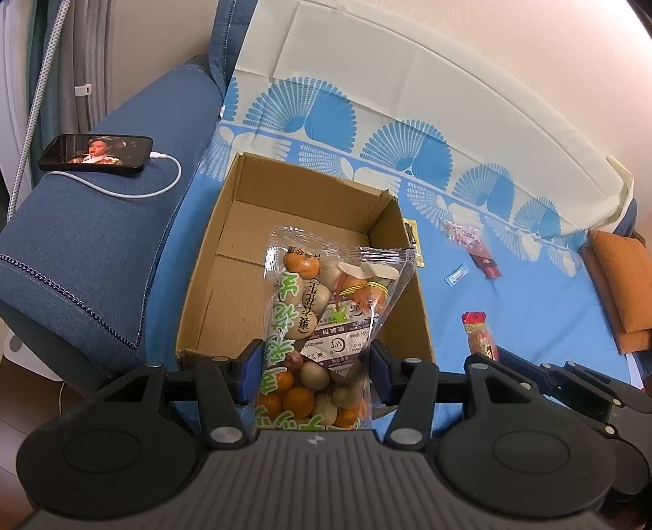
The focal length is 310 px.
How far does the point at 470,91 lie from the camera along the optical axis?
651 mm

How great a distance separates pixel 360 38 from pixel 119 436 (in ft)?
2.55

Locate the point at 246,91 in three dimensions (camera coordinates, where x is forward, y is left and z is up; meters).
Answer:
(0.603, 0.179, 0.398)

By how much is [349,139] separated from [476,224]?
43.0 centimetres

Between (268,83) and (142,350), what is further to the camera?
(268,83)

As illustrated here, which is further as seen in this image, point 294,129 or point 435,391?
point 294,129

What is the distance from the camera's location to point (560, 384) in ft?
0.47

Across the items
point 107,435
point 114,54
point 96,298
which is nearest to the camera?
point 107,435

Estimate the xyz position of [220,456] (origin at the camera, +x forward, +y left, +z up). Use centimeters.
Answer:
(5.0, 2.1, -3.8)

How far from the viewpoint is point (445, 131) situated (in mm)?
715

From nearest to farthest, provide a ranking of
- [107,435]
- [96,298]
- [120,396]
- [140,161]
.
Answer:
[107,435], [120,396], [96,298], [140,161]

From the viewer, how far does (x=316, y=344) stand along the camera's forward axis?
137 mm

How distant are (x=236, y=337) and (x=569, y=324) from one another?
0.90 metres

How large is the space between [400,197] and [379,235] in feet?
0.86

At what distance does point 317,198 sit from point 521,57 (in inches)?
33.21

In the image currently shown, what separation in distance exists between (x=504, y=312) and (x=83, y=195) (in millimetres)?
800

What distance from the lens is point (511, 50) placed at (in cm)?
63.8

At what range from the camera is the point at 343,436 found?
59 mm

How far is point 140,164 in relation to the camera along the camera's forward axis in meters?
0.31

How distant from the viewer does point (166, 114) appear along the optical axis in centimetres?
43.2

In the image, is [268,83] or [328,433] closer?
[328,433]

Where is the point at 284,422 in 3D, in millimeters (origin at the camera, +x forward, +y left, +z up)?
(128, 19, -73)

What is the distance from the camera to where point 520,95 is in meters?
0.65
